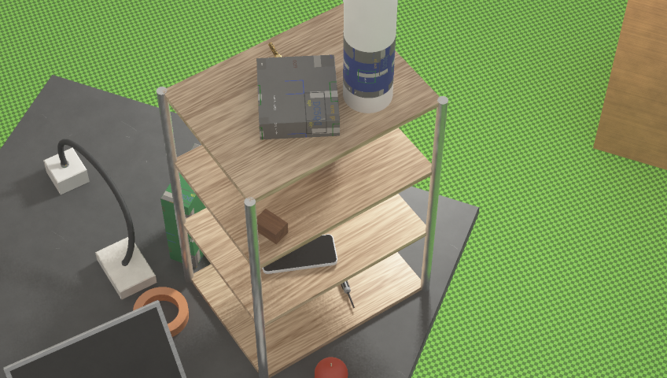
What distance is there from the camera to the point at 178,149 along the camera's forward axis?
3.134 m

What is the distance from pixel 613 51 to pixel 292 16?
1056 millimetres

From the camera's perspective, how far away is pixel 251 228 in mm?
2340

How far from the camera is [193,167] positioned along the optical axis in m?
2.588

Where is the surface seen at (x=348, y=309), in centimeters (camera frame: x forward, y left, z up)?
(286.0, -3.0, -24.8)

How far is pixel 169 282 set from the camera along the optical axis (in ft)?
9.563

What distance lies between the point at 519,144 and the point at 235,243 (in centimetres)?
192.3

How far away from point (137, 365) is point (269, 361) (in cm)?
26.9

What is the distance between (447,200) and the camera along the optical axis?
9.994 feet

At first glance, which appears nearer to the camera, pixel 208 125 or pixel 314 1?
pixel 208 125

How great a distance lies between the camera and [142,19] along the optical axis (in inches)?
179.82

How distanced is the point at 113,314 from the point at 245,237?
1.669ft

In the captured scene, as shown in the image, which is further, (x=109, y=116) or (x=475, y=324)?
(x=475, y=324)

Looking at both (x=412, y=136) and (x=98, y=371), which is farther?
(x=412, y=136)

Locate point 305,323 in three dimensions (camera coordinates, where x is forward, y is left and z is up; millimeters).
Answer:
(2839, 57, -276)

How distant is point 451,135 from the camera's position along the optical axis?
4.265m

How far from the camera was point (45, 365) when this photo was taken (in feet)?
8.592
